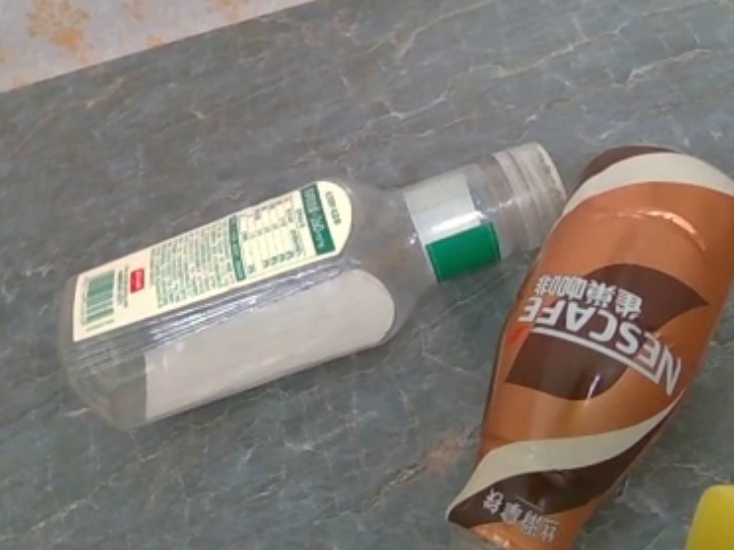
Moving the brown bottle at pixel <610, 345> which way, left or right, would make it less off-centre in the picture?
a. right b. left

b

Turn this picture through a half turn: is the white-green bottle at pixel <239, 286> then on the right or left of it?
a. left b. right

b

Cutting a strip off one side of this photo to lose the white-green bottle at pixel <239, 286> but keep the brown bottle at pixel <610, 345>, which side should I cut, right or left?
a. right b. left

b

